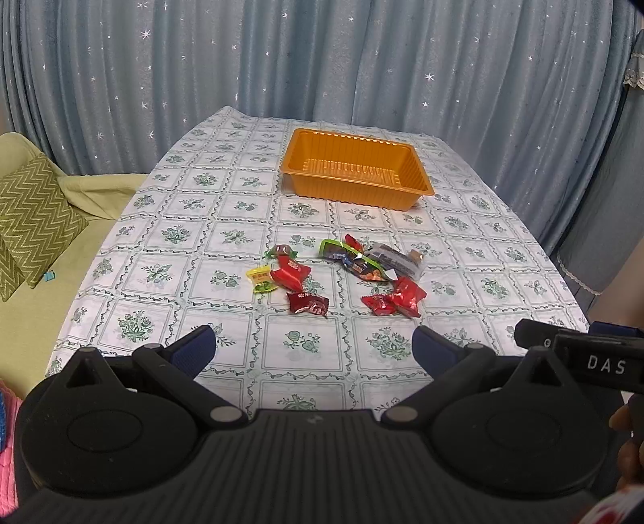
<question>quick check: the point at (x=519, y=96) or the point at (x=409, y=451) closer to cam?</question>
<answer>the point at (x=409, y=451)</answer>
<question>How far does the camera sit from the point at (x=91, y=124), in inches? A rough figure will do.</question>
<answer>approx. 34 in</answer>
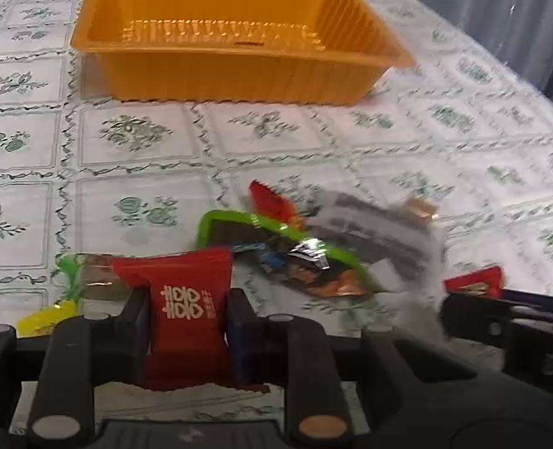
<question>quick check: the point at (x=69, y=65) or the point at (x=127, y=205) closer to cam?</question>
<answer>the point at (x=127, y=205)</answer>
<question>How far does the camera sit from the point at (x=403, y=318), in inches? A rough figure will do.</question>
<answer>approx. 10 in</answer>
